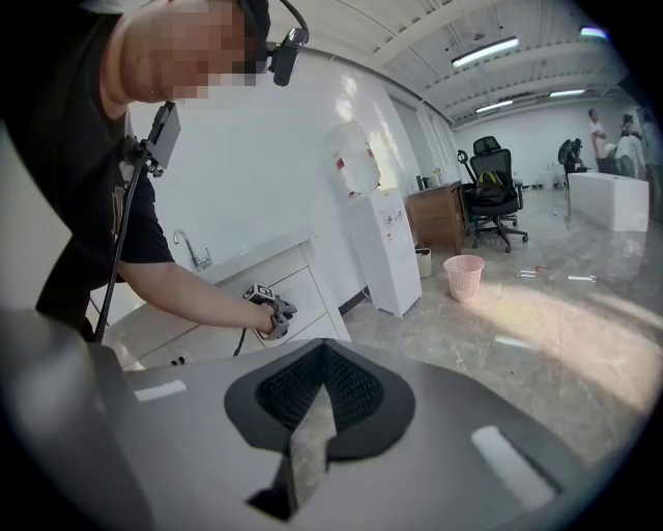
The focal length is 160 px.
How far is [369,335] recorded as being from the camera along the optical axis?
980 millimetres

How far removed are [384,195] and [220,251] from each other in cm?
102.5

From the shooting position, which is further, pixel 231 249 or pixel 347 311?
pixel 347 311

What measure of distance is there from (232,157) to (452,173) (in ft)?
15.42

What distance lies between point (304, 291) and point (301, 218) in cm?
64.0

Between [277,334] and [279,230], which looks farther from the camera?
[279,230]

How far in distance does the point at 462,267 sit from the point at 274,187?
145.0cm

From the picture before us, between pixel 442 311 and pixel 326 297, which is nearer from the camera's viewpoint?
pixel 326 297

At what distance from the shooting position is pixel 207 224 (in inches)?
30.27

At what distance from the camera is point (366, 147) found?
2.691ft

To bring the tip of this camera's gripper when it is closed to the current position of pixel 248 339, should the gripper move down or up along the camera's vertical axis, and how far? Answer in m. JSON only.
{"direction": "down", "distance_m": 0.222}

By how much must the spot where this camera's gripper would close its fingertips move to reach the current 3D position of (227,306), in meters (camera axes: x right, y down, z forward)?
(-0.218, 0.045, 0.204)

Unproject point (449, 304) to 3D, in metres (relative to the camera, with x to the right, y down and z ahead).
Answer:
(0.851, 0.291, 0.911)

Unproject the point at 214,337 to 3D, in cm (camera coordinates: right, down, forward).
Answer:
(-37.7, 25.2, 43.0)

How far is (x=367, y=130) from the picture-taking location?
138.6 centimetres

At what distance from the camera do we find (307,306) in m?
0.62

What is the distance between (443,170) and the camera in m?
2.79

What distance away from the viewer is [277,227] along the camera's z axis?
3.247 feet

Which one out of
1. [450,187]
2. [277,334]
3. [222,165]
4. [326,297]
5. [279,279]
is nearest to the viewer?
[277,334]

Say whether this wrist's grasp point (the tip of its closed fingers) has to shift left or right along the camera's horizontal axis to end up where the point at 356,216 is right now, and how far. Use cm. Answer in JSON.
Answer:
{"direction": "right", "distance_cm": 19.3}

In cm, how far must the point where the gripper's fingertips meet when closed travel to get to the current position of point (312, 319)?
56.4

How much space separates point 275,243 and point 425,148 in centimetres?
385.6

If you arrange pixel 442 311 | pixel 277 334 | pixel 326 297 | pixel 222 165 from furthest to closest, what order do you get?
1. pixel 442 311
2. pixel 222 165
3. pixel 326 297
4. pixel 277 334

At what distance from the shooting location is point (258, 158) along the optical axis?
88.6 centimetres

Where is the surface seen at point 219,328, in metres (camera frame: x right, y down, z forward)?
(-0.360, 0.218, 0.439)

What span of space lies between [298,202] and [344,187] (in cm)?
33.5

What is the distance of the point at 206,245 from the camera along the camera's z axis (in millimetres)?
774
